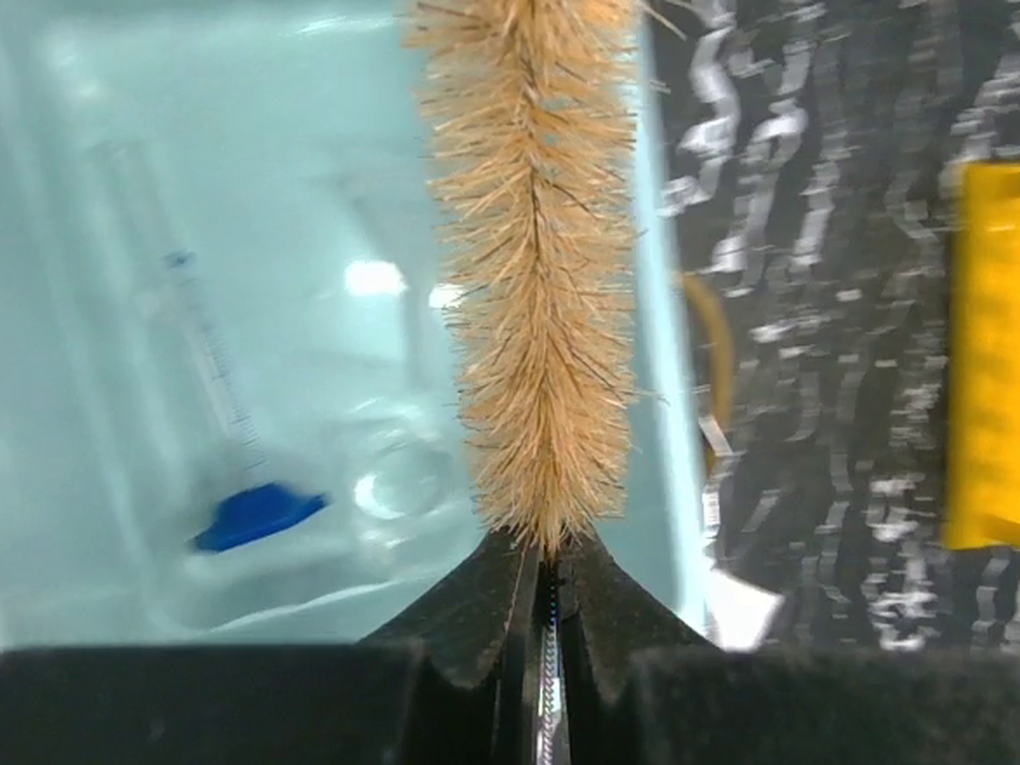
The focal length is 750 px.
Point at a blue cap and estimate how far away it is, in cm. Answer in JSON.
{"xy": [254, 512], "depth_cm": 31.0}
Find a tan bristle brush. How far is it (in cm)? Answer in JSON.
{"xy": [532, 254], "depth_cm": 10.4}
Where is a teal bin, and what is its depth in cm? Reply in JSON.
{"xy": [46, 428], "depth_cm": 30.9}
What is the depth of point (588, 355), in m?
0.109
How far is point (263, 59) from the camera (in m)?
0.317
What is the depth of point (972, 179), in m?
0.431
